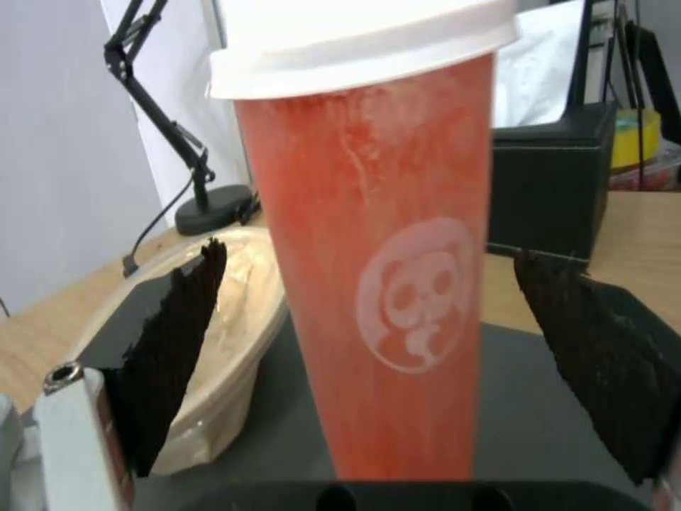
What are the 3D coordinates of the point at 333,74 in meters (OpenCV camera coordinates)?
(-0.001, -0.027, 0.068)

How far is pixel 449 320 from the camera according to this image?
0.320ft

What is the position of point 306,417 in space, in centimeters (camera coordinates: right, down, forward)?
(-2.5, 8.8, 24.9)

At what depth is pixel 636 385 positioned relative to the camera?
3.04 inches

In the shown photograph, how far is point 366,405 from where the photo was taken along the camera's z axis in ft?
0.35

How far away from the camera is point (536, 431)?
0.21 m

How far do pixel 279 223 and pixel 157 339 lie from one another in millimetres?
37

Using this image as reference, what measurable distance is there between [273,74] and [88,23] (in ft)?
3.60

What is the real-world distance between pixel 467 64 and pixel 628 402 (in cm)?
7.0

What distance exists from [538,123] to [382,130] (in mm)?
348

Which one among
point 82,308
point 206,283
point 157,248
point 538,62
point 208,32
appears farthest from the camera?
point 208,32

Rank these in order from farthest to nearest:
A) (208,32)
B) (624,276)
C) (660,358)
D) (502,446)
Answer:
1. (208,32)
2. (624,276)
3. (502,446)
4. (660,358)

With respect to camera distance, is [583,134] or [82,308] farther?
[82,308]

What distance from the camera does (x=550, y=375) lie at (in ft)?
0.77

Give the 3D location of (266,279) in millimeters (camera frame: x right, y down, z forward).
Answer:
(-65, 16, 302)

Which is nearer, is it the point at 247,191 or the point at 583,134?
the point at 583,134

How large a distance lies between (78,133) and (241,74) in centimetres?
104.0

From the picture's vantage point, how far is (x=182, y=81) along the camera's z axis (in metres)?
0.80

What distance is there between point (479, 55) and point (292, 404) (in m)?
0.23

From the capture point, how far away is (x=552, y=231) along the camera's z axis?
32.8 centimetres

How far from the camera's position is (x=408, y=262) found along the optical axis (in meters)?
0.09

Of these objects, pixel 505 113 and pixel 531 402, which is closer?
pixel 531 402

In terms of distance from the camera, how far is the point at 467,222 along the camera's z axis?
8.9cm
